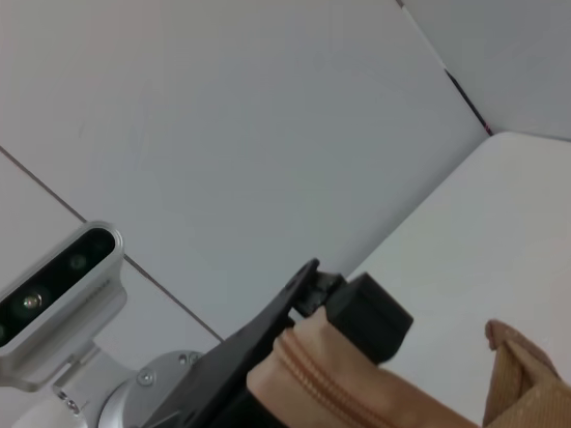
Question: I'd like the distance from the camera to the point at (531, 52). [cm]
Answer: 58.3

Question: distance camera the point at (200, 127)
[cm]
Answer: 66.2

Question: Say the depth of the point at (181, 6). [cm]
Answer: 62.7

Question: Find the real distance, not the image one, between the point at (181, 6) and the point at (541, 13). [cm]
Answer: 33.3

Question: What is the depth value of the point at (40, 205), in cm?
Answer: 62.9

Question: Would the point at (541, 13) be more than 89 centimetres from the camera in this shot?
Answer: No

